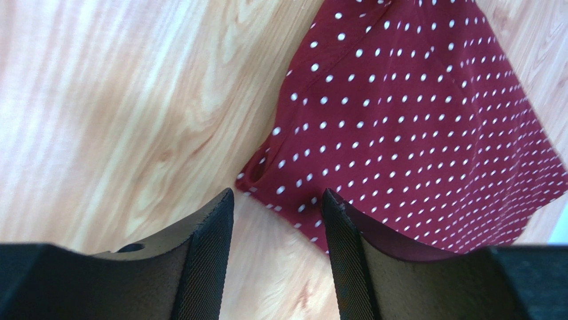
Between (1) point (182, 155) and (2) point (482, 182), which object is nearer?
(1) point (182, 155)

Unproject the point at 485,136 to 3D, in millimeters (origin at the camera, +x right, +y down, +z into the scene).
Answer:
(181, -20, 249)

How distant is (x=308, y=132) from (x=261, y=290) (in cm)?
10.6

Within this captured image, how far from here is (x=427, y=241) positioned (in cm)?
25.0

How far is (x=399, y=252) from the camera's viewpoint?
2.73 inches

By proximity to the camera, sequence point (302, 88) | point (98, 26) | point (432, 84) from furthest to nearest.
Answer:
point (432, 84), point (302, 88), point (98, 26)

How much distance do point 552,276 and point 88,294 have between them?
0.06m

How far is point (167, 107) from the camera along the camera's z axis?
5.09 inches

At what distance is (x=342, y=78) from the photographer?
0.533ft

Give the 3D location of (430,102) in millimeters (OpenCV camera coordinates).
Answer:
(107, -41, 202)

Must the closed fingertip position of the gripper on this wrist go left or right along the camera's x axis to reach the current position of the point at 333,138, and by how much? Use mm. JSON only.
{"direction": "right", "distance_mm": 32}

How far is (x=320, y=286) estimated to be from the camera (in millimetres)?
212

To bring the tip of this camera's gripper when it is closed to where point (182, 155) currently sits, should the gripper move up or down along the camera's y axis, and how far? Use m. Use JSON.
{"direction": "up", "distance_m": 0.019}

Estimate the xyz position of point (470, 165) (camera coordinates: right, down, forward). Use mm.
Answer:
(161, 5, 240)

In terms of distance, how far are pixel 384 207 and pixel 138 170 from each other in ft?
0.55

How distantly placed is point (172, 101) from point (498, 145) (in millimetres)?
281

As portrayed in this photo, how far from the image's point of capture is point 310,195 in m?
0.17

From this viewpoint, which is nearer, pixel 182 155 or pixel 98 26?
pixel 98 26

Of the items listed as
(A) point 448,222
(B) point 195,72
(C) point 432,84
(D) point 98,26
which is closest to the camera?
(D) point 98,26

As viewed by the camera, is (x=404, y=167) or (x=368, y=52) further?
(x=404, y=167)

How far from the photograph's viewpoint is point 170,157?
5.33 inches

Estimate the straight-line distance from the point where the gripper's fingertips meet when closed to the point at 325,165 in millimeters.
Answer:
40

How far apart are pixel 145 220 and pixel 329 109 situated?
0.372 ft

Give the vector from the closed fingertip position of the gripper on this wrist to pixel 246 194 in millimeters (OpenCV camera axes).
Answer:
(-19, 3, 12)

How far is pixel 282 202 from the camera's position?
168mm

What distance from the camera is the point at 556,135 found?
1.222ft

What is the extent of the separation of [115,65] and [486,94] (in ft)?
0.87
